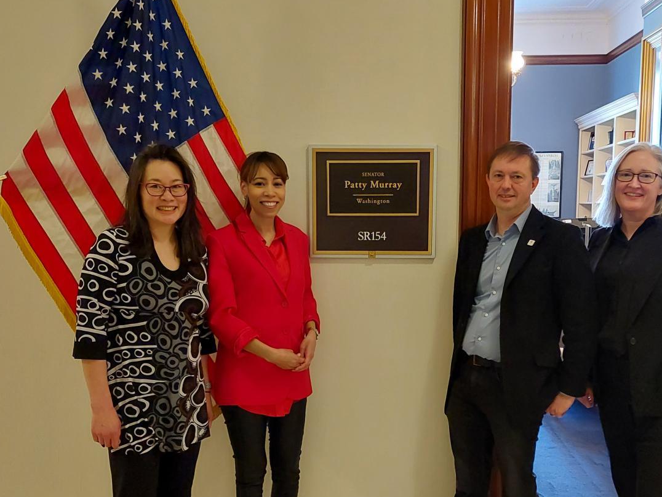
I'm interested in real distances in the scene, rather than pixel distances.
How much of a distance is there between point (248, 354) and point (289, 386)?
0.18 metres

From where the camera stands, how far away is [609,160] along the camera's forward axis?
21.6ft

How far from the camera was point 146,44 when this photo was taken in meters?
2.22

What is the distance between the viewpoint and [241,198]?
2.38m

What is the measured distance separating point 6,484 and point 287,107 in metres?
1.91

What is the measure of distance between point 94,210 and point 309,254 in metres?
0.77

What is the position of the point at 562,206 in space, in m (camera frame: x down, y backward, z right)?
(-0.54, -7.74, 2.96)

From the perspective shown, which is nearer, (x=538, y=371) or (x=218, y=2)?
(x=538, y=371)

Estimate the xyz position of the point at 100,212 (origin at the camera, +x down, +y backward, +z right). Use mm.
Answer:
(-120, -2223, -794)

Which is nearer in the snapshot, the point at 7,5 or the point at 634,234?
the point at 634,234

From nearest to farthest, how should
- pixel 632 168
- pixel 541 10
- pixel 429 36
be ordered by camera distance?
1. pixel 632 168
2. pixel 429 36
3. pixel 541 10

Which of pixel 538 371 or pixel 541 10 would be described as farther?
pixel 541 10

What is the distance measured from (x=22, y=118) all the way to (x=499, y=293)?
6.33 feet

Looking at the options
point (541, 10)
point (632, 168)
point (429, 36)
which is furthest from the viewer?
point (541, 10)

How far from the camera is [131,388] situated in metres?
1.86

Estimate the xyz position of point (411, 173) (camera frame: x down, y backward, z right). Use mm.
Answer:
(-285, -2382, 314)

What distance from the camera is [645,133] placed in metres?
5.24

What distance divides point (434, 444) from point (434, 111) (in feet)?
4.31

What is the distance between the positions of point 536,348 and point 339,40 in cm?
136

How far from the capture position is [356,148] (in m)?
2.41

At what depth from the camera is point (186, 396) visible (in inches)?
75.5

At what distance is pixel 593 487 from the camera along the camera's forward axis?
3200mm

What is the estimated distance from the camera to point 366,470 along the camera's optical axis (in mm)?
2457
